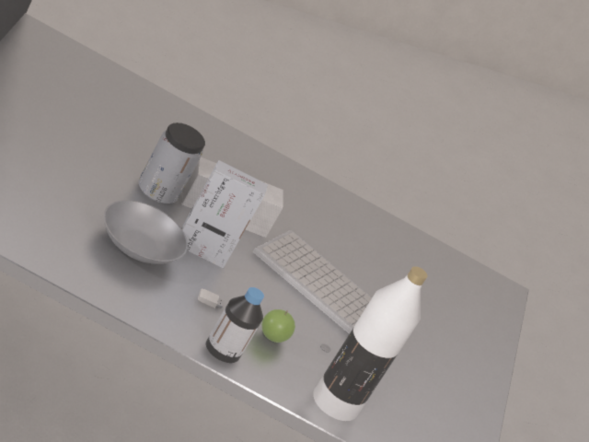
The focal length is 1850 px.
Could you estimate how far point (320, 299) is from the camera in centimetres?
343.5

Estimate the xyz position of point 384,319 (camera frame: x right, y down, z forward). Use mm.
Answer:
(149, 163, 3082)

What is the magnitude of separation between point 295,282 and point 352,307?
0.384 feet

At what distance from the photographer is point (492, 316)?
3694 mm

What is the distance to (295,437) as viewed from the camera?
4.153 meters

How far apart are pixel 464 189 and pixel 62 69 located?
6.556ft

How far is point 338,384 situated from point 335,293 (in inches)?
13.18

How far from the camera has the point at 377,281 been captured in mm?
3601

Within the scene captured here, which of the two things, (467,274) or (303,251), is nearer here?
(303,251)

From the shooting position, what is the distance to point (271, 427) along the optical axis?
4.142 meters

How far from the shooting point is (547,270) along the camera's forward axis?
5.269 meters

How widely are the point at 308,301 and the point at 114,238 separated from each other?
40.9 cm

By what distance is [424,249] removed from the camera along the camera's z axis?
12.391 feet

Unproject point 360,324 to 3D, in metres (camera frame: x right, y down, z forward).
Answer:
(0.111, 0.174, 3.124)

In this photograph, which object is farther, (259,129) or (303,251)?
(259,129)

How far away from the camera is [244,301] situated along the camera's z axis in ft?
10.282

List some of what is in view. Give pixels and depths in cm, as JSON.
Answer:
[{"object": "jar", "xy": [171, 163], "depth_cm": 341.2}, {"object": "bottle", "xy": [236, 326], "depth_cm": 313.6}]

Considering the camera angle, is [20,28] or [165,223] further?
[20,28]
